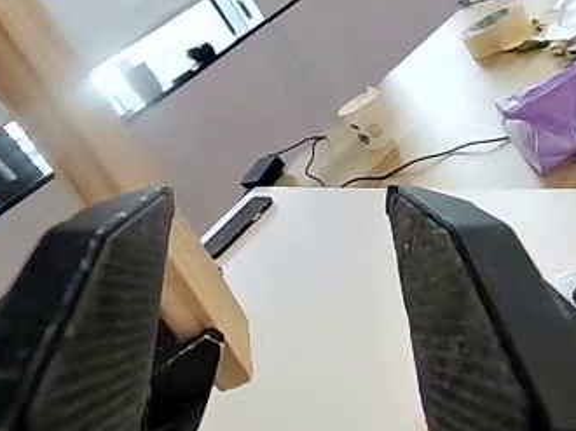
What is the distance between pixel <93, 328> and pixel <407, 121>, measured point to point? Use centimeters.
It comes to 92.5 centimeters.
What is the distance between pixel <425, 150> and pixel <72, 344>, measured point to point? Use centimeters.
It comes to 78.0 centimeters.
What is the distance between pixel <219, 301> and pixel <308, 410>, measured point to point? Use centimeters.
It comes to 32.2 centimeters.
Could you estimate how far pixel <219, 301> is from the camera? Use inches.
Its depth is about 7.4 inches.
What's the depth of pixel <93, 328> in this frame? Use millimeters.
I'd say 67 millimeters.
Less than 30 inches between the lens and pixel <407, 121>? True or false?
false
